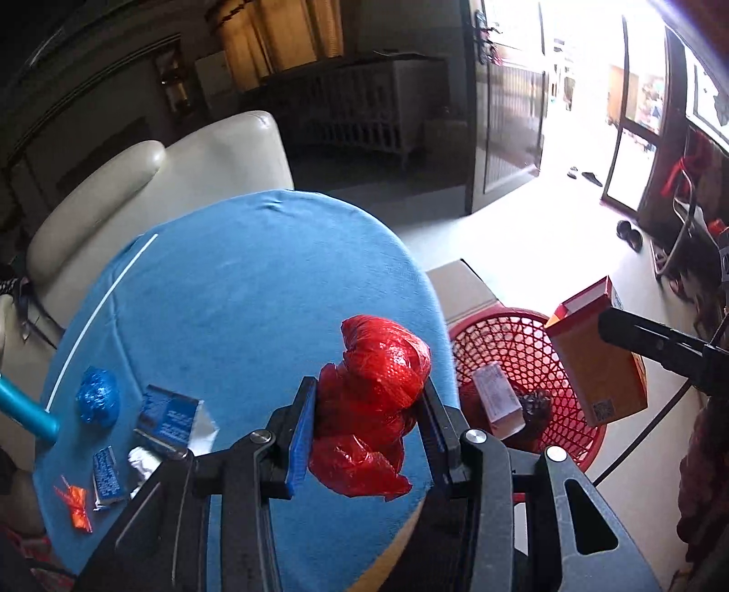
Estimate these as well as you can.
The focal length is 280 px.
**Is the small box at (497, 401) more in the foreground than the spot at (472, 198)? Write 1 for yes and 0 for no.**
1

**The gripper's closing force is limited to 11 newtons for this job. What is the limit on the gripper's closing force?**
The gripper's closing force is limited to 11 newtons.

**How far does the camera sit from the cream armchair at (151, 186)? Answer in a sentence.**
The camera is 52.6 cm from the cream armchair at (151, 186).

**How far is it from the cardboard box at (460, 286) over to the small box at (497, 401)? Answer in a sentence.**
They're about 26.7 cm apart.

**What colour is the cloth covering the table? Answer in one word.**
Blue

**I want to know how far the basket at (524, 355) is from the camera. Answer in a sentence.**
The camera is 36.5 cm from the basket at (524, 355).

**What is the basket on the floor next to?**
The basket is next to the round table.

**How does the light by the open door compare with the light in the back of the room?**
The doorway is very bright and washed out, while the back of the room is dark.

